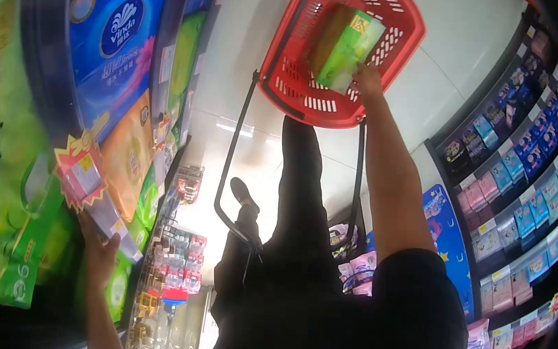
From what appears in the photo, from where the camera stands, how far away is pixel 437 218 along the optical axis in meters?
0.84

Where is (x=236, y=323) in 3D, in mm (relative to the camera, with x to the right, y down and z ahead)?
(-102, 380, 441)

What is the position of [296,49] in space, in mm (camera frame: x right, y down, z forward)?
(75, -475, 710)

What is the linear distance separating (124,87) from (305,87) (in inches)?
21.87

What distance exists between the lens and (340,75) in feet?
1.82

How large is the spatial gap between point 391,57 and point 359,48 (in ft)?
0.31

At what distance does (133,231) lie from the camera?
1.957 feet

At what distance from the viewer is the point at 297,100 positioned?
61.6 cm

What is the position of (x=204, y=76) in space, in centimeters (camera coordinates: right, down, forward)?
(-33.6, -46.0, 87.8)

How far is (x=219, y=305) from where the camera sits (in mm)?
504

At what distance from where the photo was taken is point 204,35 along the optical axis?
0.59 m

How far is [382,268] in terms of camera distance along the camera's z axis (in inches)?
8.86

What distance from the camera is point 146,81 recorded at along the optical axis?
0.38m

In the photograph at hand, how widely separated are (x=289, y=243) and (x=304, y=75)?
577 mm

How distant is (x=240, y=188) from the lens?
1229mm

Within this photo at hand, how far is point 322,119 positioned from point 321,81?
0.11 m
